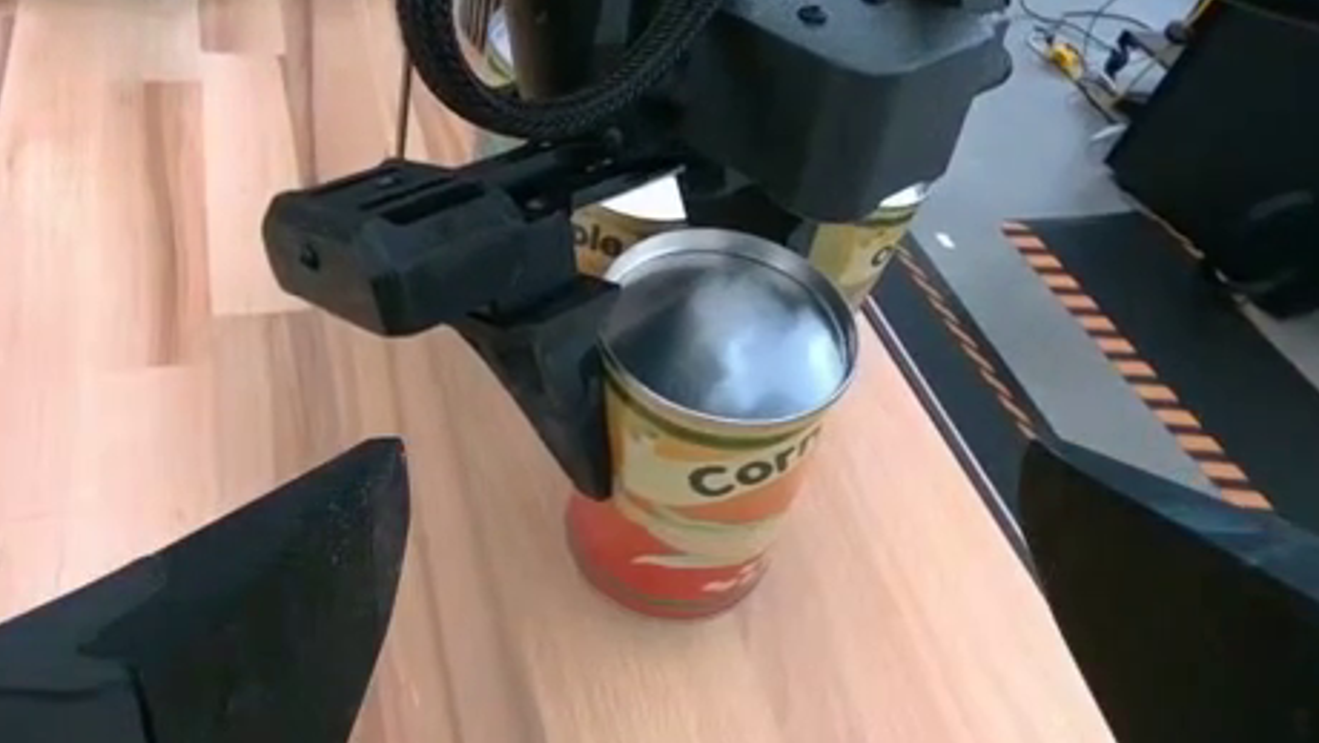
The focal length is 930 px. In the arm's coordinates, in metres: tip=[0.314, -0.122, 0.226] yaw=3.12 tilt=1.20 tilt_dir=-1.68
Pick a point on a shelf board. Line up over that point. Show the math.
Shelf board: at (939, 609)
Where the gripper would land: below the picture
Gap right in the picture ~ 0.143 m
Gap up in the picture ~ 0.105 m
Picture right, in the arm's axes = (cos(yaw), sin(yaw)) = (cos(3.12), sin(3.12)) = (-1.000, 0.022)
Picture up, in the arm's axes = (-sin(yaw), cos(yaw)) = (-0.022, -1.000)
Move = gap right * picture right + gap up * picture up = 0.143 * (-1.000, 0.022) + 0.105 * (-0.022, -1.000) = (-0.145, -0.102) m
New position = tip + move = (0.314, -0.122) + (-0.145, -0.102) = (0.169, -0.224) m
Distance to move = sqrt((-0.145)**2 + (-0.102)**2) = 0.177 m
Lined up to begin with (within 0.02 m)? 0.177 >= 0.02, so no
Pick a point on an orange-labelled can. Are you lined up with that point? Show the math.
Orange-labelled can: at (712, 457)
Where the gripper would land: below the picture
Gap right in the picture ~ 0.029 m
Gap up in the picture ~ 0.080 m
Picture right, in the arm's axes = (cos(yaw), sin(yaw)) = (cos(3.12), sin(3.12)) = (-1.000, 0.022)
Picture up, in the arm's axes = (-sin(yaw), cos(yaw)) = (-0.022, -1.000)
Move = gap right * picture right + gap up * picture up = 0.029 * (-1.000, 0.022) + 0.080 * (-0.022, -1.000) = (-0.031, -0.079) m
New position = tip + move = (0.314, -0.122) + (-0.031, -0.079) = (0.283, -0.201) m
Distance to move = sqrt((-0.031)**2 + (-0.079)**2) = 0.085 m
Lined up (within 0.02 m)? 0.085 >= 0.02, so no
